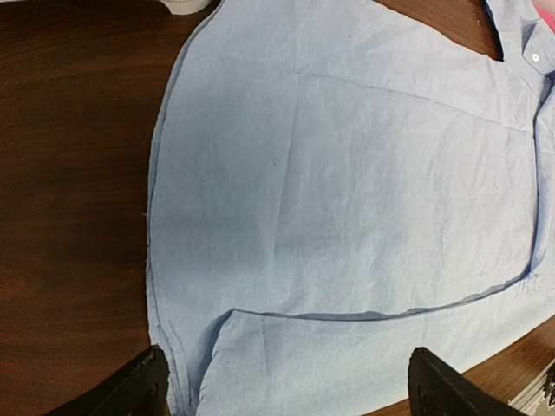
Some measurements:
<question>Tell me the distance from the viewpoint to the shirt located at (347, 217).
1. 374mm 2. 193mm 3. 723mm 4. 1400mm</question>
<answer>2</answer>
<question>What's the length of the vector from the point at (177, 87) to the shirt located at (347, 217)?
1. 84mm 2. 137mm</question>
<answer>2</answer>
<question>State how much farther from the camera the point at (489, 98) is than the point at (101, 191).
1. 365mm 2. 110mm 3. 665mm 4. 201mm</question>
<answer>2</answer>
<question>Tell me the distance from the viewpoint to the point at (370, 106).
1. 203mm 2. 132mm</question>
<answer>1</answer>
<question>Is the point at (277, 301) at a shallower depth than the point at (494, 125)?
1. No 2. Yes</question>
<answer>2</answer>
<question>How far off is the point at (451, 326) from whoever took this picture?
1. 228mm 2. 353mm</question>
<answer>1</answer>
